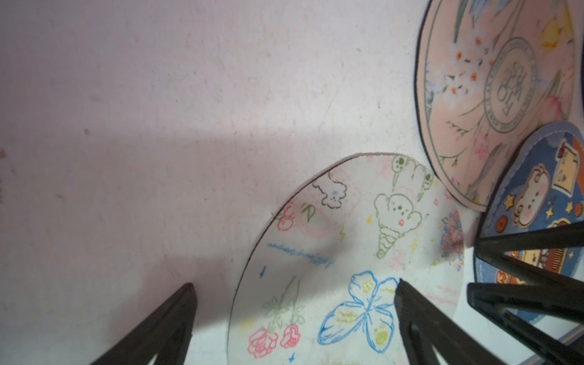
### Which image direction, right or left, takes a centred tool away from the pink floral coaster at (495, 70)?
left

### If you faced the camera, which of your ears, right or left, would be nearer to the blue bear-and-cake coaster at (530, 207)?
left

